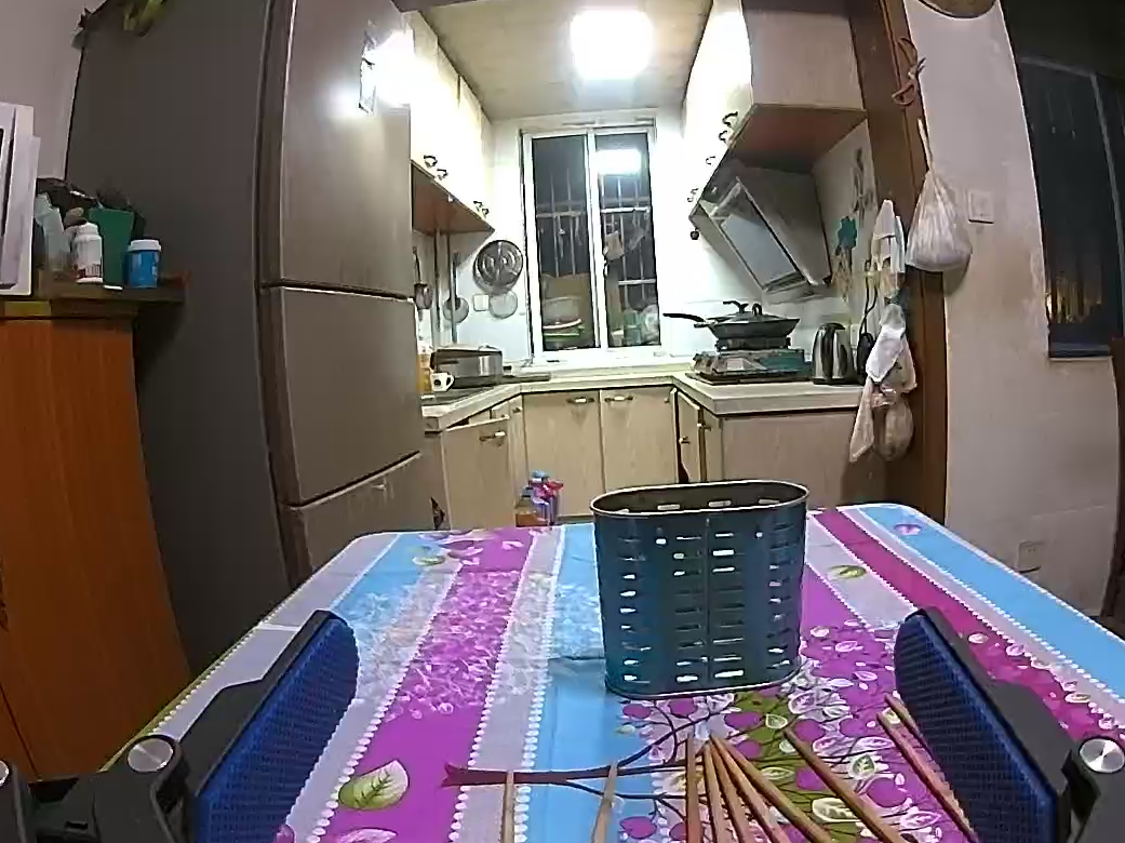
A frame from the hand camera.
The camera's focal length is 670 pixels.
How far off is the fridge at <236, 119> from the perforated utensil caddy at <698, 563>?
approx. 1.024 meters
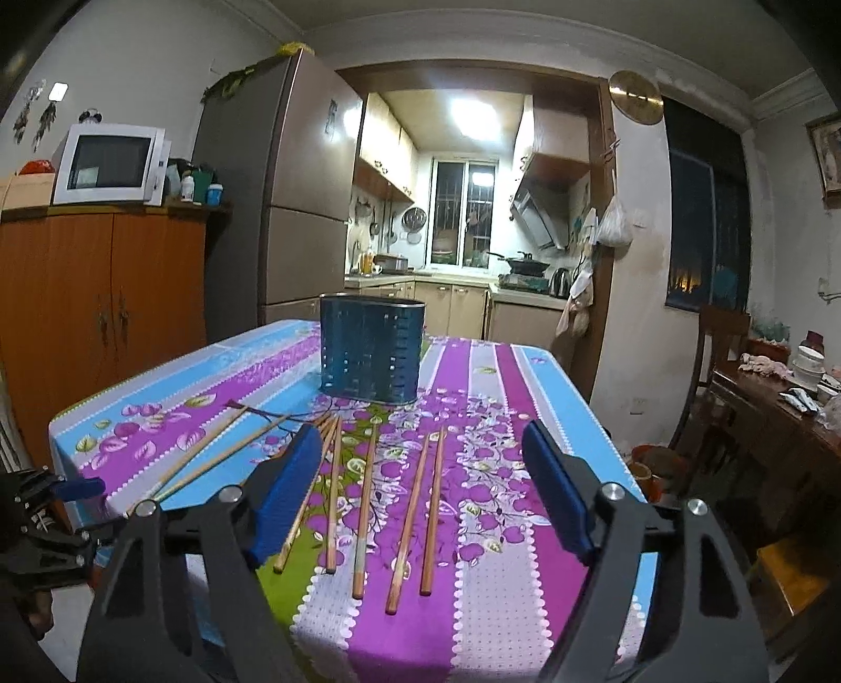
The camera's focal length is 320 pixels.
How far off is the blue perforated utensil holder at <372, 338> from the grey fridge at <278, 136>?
approx. 0.961 meters
